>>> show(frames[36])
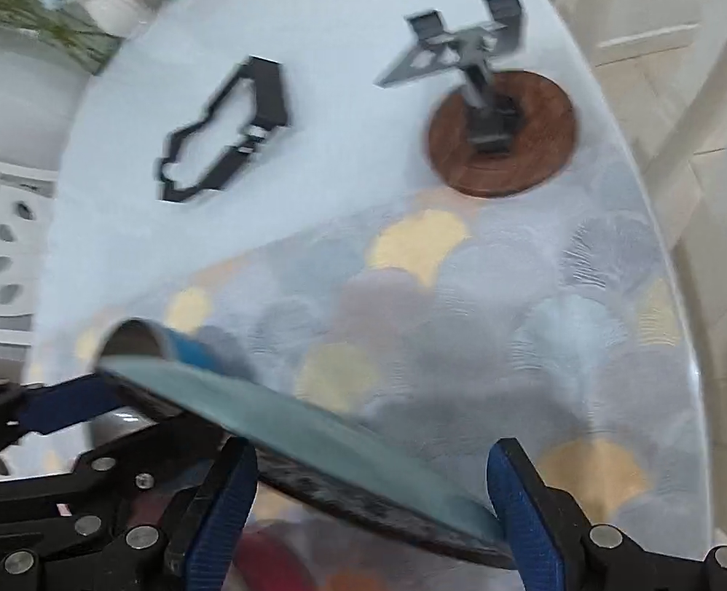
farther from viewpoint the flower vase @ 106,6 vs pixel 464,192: The flower vase @ 106,6.
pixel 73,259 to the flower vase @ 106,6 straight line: 0.480m.
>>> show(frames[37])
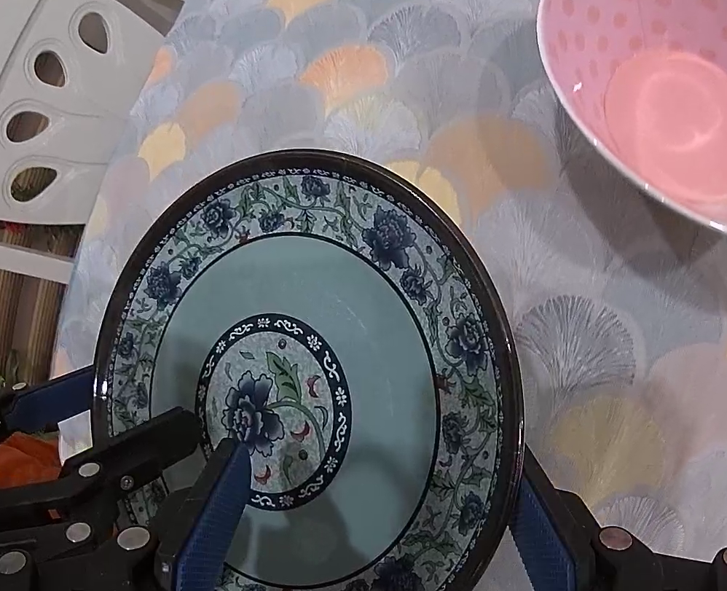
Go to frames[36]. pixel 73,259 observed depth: 0.541m.
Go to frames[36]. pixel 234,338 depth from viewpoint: 0.318m.
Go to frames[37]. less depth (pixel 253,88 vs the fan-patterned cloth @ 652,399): The fan-patterned cloth @ 652,399.
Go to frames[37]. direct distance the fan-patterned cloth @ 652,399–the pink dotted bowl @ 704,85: 0.149m.
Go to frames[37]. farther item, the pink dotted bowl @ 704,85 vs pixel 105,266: Pixel 105,266.
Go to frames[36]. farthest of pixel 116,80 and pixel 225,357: Pixel 116,80.
